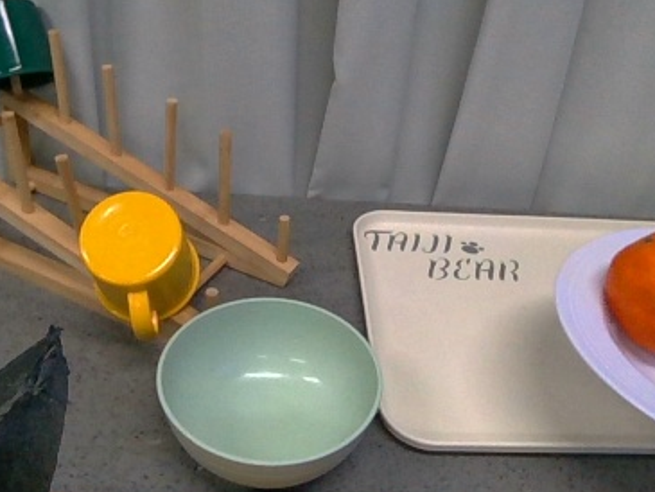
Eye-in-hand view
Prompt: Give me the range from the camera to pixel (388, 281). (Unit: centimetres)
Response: 62.2

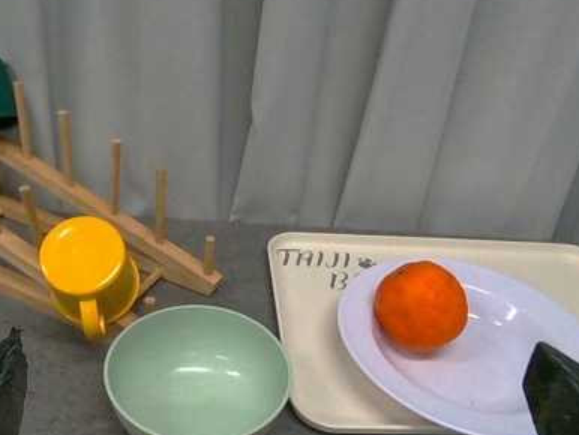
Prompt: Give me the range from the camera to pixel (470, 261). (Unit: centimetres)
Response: 72.0

